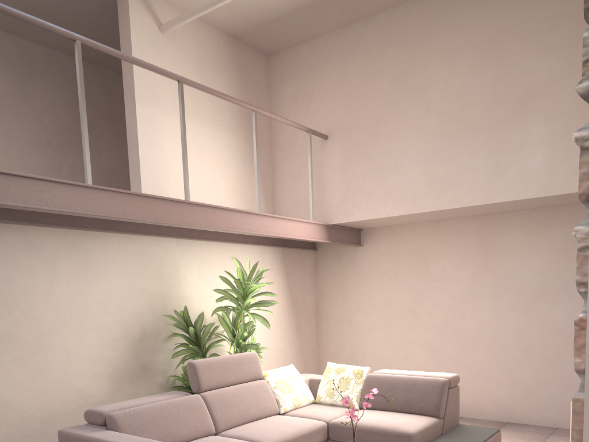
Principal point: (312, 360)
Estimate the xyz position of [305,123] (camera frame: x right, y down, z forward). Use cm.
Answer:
(-7, -271, 596)

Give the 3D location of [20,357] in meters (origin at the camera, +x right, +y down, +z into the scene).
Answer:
(-2.21, -0.02, 3.94)

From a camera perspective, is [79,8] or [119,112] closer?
[79,8]

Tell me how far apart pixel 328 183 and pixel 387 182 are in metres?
0.76

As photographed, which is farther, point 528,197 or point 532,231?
point 532,231

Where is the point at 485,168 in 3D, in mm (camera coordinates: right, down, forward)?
(1613, -1790, 4862)

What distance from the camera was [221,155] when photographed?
18.4 ft

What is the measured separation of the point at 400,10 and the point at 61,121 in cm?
388

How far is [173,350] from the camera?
5.10 m

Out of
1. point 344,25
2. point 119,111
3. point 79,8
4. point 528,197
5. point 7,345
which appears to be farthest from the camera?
point 119,111

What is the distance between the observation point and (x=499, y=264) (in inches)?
218

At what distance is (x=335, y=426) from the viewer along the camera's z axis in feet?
14.3

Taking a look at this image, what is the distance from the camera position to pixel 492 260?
558cm

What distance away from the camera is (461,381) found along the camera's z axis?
19.5 ft

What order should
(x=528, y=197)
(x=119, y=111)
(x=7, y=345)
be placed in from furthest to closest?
(x=119, y=111)
(x=528, y=197)
(x=7, y=345)

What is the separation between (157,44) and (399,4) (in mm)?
2393

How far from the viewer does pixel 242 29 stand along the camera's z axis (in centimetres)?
553

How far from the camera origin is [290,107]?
19.9 feet

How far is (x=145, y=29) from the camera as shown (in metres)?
4.80

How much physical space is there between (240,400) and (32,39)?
464 centimetres

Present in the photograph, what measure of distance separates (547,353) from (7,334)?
4.92 m

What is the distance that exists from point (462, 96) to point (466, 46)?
43 centimetres

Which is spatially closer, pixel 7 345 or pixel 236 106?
pixel 7 345
